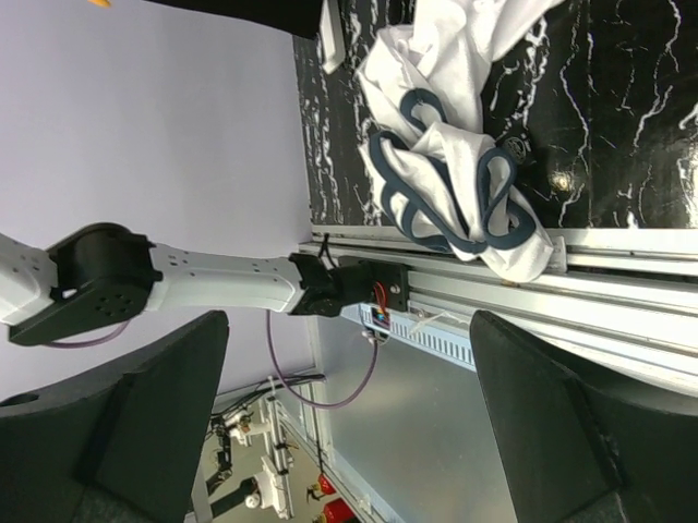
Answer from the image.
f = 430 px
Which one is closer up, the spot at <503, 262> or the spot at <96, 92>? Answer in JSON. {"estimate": "spot at <503, 262>"}
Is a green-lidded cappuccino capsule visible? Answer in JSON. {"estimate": false}
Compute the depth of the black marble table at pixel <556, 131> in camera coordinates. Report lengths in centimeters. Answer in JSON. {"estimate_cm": 36.7}
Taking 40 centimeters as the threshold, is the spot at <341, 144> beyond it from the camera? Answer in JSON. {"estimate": true}
